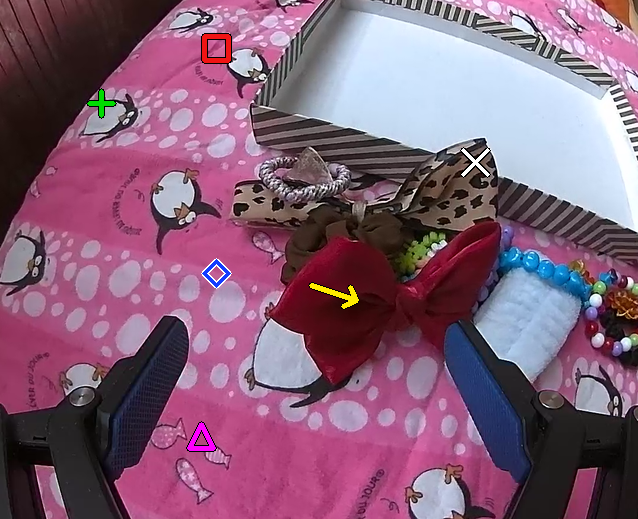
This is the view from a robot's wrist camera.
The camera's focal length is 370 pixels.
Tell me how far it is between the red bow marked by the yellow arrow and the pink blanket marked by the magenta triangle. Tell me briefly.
They're about 10.4 centimetres apart.
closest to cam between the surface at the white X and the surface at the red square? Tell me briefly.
The surface at the white X is nearer the lens.
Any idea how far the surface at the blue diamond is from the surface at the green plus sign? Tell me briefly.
~19.2 centimetres
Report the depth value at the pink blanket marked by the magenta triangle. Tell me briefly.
It's about 16.2 centimetres away.
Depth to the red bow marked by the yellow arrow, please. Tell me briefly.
Somewhere near 15.1 centimetres.
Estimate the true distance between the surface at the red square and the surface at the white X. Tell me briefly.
They're about 24.9 centimetres apart.
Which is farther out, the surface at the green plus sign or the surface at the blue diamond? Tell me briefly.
The surface at the green plus sign is deeper.
